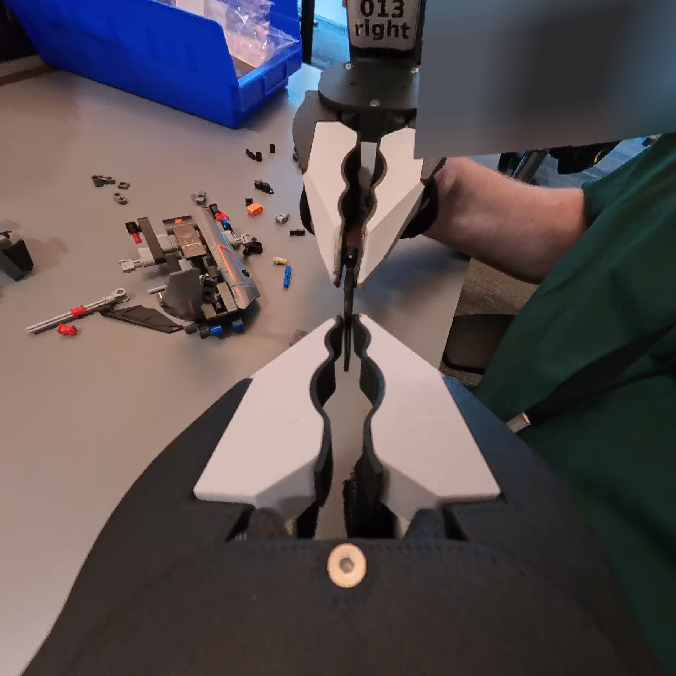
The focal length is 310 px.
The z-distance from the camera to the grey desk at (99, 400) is 0.204m.
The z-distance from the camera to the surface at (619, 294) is 0.173m.
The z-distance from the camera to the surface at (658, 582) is 0.118m.
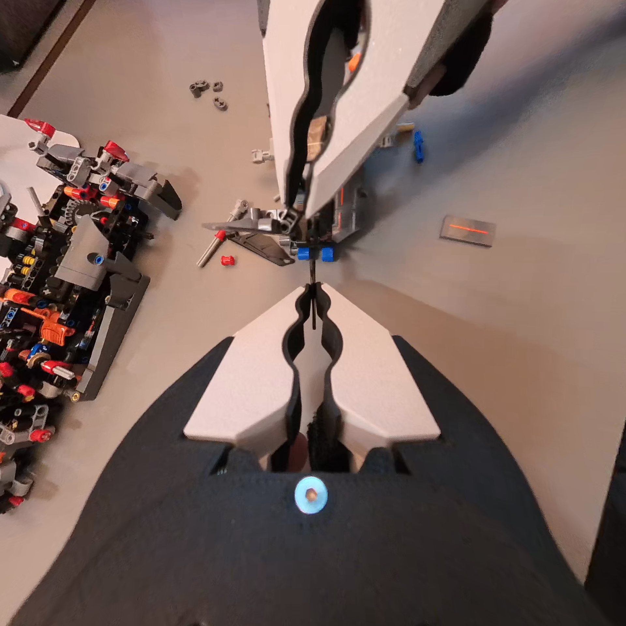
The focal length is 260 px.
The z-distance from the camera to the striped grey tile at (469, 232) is 0.173m.
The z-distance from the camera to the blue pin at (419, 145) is 0.190m.
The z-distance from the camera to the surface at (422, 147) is 0.189m.
